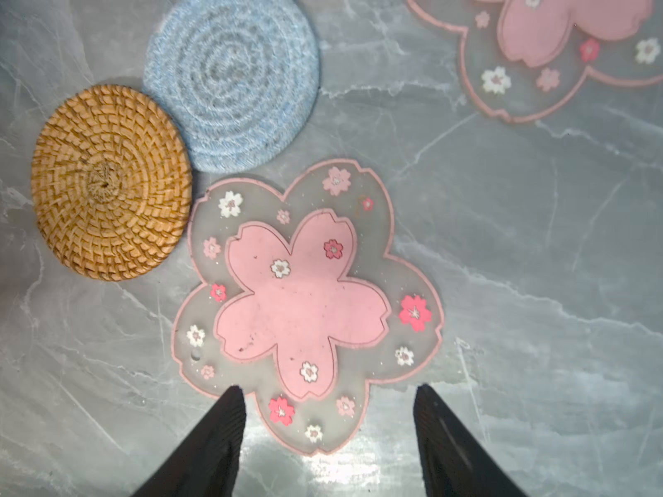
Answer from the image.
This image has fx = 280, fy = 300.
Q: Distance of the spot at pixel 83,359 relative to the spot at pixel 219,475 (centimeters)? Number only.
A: 15.5
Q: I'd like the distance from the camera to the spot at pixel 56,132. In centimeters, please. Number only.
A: 16.5
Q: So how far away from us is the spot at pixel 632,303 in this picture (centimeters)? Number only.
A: 14.5
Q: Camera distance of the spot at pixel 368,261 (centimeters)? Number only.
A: 15.7
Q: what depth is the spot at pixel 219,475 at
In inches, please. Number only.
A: 3.1
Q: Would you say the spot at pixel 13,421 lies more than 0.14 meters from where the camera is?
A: yes
